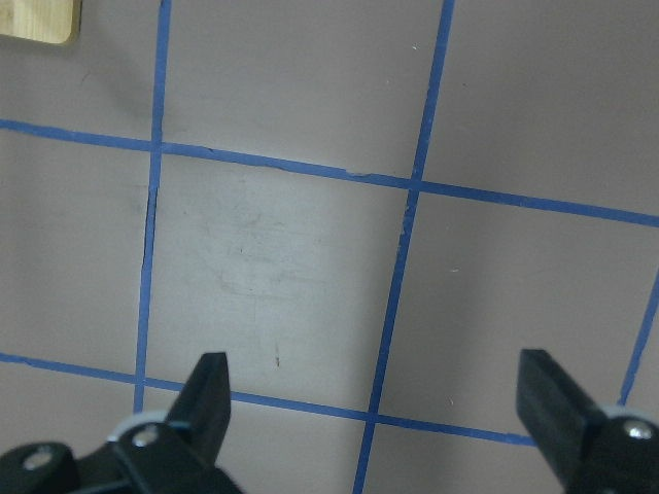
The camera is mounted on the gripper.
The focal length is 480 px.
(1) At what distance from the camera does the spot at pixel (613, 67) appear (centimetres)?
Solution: Around 40.6 centimetres.
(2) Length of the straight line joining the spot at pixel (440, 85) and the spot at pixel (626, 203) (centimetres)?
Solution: Approximately 19.7 centimetres.
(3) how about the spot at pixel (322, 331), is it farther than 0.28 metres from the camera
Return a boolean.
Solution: true
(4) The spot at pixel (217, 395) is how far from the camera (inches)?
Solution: Roughly 5.1 inches from the viewpoint.
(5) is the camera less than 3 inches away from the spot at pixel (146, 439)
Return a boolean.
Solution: false
